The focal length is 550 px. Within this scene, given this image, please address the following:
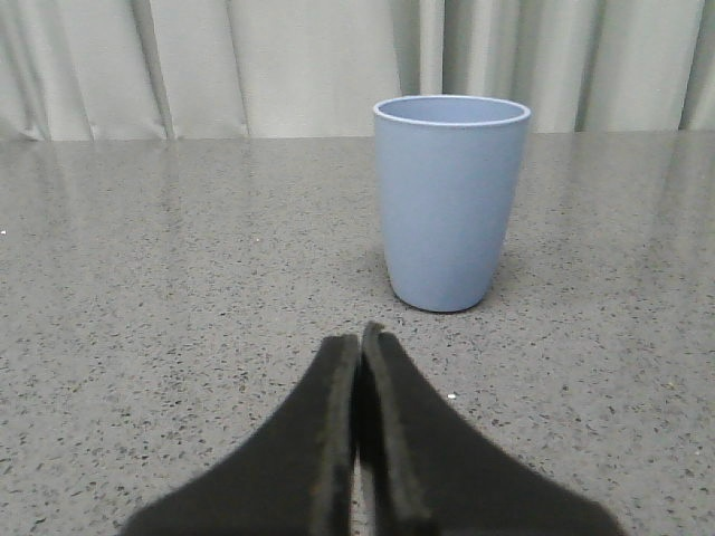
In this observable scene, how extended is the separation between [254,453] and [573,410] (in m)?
0.191

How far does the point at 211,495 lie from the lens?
0.203 ft

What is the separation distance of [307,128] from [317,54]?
8.8 centimetres

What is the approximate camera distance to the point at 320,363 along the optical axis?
4.10 inches

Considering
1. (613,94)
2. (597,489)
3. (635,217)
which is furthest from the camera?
(613,94)

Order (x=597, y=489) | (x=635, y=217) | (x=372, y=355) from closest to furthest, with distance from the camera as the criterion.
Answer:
(x=372, y=355)
(x=597, y=489)
(x=635, y=217)

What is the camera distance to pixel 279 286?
1.068 feet

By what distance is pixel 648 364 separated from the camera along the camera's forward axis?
25.6 cm

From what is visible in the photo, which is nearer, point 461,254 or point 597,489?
point 597,489

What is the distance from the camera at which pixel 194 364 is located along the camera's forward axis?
25.6 centimetres

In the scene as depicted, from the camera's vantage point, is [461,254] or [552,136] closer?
[461,254]

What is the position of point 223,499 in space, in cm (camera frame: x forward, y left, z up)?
(6.1, 1.5, -2.8)

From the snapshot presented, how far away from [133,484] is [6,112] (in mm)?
598

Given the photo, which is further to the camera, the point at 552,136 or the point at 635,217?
the point at 552,136

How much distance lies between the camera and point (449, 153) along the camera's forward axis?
0.811 ft

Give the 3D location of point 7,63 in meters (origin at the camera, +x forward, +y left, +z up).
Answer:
(0.610, 0.389, 0.199)

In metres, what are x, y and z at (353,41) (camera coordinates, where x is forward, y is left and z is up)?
(0.627, 0.006, 0.230)

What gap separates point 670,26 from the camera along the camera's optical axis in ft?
2.161

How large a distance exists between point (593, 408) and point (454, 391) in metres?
0.057

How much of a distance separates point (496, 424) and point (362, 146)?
1.496 ft

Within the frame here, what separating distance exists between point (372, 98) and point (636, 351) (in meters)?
0.469

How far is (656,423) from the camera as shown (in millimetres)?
220

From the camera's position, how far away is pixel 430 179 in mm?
255
